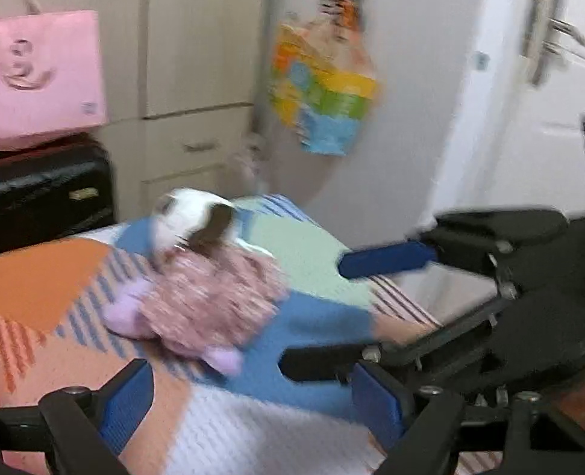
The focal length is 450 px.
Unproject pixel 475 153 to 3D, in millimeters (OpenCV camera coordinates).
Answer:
(360, -167, 825)

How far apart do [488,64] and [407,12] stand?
0.614 ft

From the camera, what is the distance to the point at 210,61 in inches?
43.65

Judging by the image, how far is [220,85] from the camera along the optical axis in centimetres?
116.9

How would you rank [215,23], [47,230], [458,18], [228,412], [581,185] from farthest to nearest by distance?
[581,185] → [215,23] → [47,230] → [458,18] → [228,412]

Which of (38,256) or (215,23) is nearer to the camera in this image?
(38,256)

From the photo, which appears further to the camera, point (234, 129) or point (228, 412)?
point (234, 129)

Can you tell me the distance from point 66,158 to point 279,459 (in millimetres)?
762

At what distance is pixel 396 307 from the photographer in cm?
39.3

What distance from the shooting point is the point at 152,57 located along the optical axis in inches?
39.24

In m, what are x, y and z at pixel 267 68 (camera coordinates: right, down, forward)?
(-0.063, -0.470, 1.192)

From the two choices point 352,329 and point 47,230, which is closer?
point 352,329

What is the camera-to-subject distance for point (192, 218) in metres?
0.318

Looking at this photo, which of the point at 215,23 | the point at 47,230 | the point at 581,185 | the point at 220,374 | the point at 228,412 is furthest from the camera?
the point at 581,185

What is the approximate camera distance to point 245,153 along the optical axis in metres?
1.285

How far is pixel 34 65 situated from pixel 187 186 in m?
0.618

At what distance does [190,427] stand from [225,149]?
1115 mm

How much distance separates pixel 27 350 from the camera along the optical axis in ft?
0.909

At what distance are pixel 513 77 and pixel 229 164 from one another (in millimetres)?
825

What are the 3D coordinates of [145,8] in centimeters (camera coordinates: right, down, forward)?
(-32.8, -54.1, 91.5)

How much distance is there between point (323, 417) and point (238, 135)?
112.0 centimetres

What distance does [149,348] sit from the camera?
1.002ft

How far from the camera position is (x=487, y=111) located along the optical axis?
30.68 inches
